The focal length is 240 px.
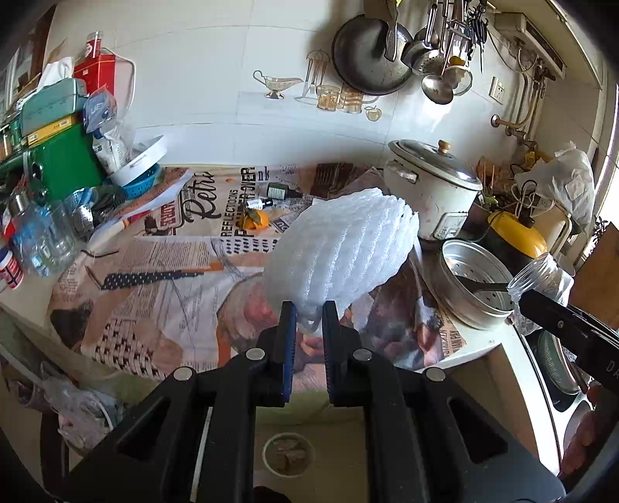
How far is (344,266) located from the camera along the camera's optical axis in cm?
11.9

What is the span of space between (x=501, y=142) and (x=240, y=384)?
3.412 ft

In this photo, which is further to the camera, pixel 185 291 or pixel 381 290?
pixel 381 290

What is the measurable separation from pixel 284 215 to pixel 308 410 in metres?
0.490

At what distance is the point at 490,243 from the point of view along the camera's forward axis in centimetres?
48.5

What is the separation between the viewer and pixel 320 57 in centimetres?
45.4

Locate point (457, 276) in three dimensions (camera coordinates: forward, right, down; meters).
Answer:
(0.439, 0.317, 0.058)

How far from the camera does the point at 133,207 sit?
422 mm

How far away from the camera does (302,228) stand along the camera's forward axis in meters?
0.129

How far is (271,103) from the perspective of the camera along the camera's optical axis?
52.7 cm

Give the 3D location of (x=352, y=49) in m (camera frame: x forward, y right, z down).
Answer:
(0.390, 0.095, -0.452)

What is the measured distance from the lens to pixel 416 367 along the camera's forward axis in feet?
0.969

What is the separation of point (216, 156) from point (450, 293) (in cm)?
66.5

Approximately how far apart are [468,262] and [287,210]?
0.470 metres

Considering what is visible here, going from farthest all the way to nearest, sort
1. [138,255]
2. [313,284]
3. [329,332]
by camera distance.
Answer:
[138,255], [313,284], [329,332]

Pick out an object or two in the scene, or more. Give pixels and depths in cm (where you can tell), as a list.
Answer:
- desk (480, 350): 32.7 cm
- white foam fruit net (341, 247)
- rice cooker (433, 190): 41.7 cm

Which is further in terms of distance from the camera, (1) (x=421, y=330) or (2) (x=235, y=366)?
(1) (x=421, y=330)

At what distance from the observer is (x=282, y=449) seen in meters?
0.611
